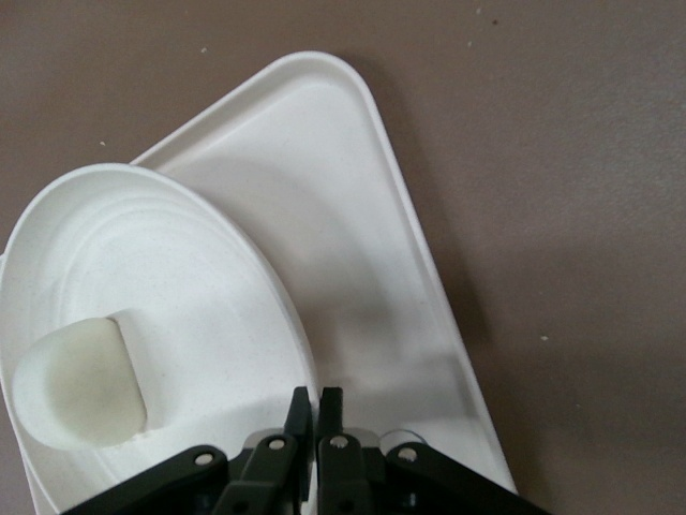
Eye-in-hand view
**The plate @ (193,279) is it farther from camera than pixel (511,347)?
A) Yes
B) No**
A

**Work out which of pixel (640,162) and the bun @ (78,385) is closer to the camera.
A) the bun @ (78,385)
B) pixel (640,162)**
B

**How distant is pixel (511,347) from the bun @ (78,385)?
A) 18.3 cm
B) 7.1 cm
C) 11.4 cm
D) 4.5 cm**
A

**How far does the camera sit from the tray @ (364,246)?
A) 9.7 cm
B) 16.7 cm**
B

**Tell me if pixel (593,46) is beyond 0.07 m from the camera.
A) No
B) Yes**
B

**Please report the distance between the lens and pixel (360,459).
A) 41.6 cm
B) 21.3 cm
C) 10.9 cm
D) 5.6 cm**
C

